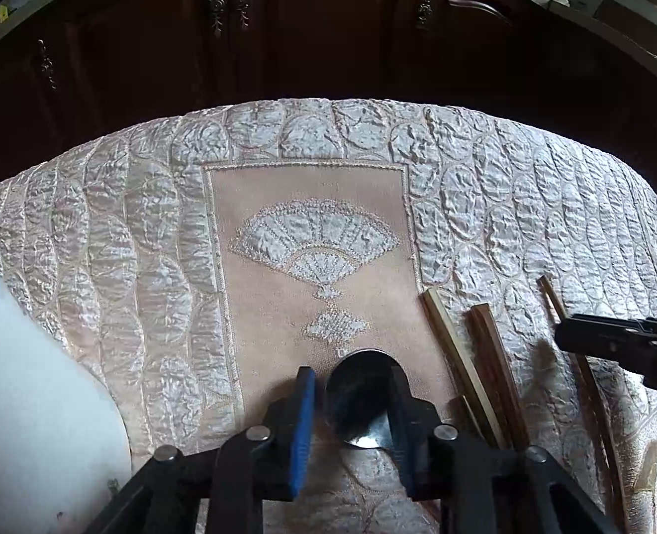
Would the spot at pixel column 349, row 432 be farther from the viewpoint than the quilted cloth at column 520, row 215? No
delta depth the spot at pixel column 440, row 248 vs the pale chopstick at column 462, row 365? Roughly is fine. 1 inch
I'd like the distance from the camera to the dark metal spoon at column 360, row 398. Roughly is fine. 4 inches
I'd like to know which is nearer the camera: the spot at pixel column 555, row 207 or the spot at pixel column 265, row 435. The spot at pixel column 265, row 435
closer one? the spot at pixel column 529, row 110 / the fan motif at column 311, row 250 The fan motif at column 311, row 250
